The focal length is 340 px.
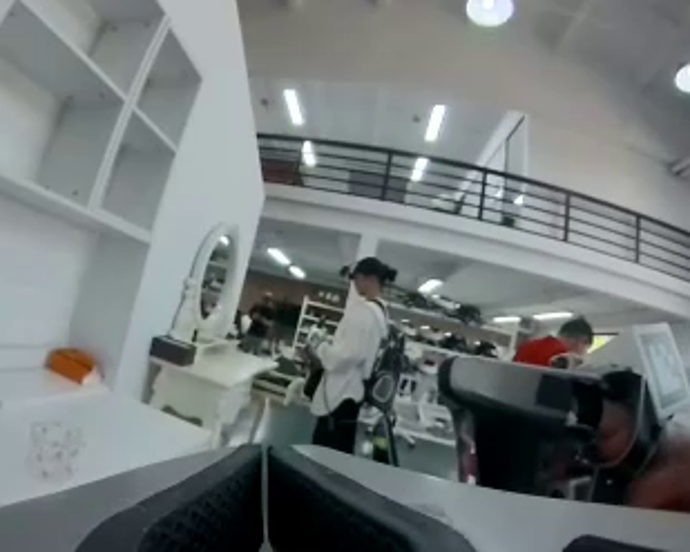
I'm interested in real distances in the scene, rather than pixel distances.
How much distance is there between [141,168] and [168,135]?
0.487 ft

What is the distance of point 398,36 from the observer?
4.542 meters

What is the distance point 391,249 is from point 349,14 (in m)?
3.573

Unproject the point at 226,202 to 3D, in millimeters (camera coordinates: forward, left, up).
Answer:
(2041, 741, 482)

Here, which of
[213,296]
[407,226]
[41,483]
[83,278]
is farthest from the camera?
[407,226]

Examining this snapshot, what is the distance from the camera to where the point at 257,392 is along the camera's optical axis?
6.452 feet

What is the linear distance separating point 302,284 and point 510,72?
4.528 meters

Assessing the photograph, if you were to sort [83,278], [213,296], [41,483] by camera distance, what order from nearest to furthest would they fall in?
[41,483] → [83,278] → [213,296]

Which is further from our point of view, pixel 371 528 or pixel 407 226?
pixel 407 226

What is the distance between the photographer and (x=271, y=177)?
4.509m

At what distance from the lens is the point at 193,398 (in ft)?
4.723

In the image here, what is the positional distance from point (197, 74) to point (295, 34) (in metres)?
4.536

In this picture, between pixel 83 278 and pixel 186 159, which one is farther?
pixel 186 159

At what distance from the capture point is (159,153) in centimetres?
97.5

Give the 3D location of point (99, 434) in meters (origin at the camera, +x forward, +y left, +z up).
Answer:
(0.605, 0.555, -0.381)

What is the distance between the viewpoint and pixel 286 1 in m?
4.323

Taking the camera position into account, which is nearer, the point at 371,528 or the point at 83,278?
the point at 371,528

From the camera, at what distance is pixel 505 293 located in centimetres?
499.5

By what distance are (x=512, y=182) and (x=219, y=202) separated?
4356 mm

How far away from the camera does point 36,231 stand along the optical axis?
2.308 ft

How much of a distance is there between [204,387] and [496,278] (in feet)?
14.316

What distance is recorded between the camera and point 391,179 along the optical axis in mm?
4733

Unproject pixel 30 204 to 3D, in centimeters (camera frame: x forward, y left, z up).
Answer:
(66.1, 84.7, 21.1)
